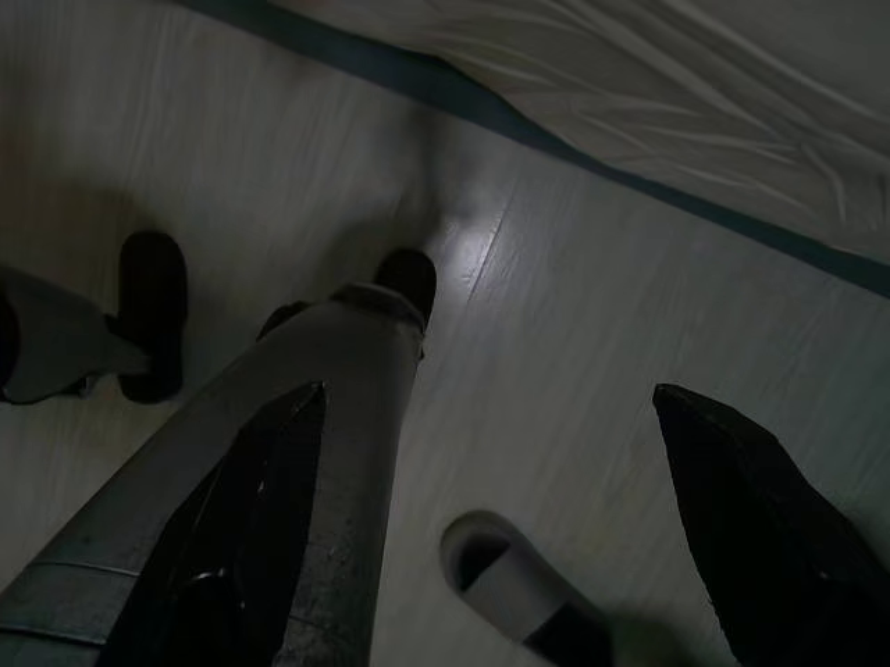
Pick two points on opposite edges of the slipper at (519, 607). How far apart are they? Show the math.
Physical size ≈ 10.3 cm
Edges: (498, 630), (555, 570)
Apparent size = √((555 - 498)² + (630 - 570)²) = 83 px
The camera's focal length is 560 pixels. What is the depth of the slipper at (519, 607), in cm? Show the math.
Depth = focal length · physical size / apparent size = 560 · 10.3 / 83 = 69.5 cm
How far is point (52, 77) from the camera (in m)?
0.57
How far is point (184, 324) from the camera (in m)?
0.61
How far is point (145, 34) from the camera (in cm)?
55.5
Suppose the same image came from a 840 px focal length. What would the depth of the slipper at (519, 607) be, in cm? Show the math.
Depth = focal length · physical size / apparent size = 840 · 10.3 / 83 = 104.2 cm
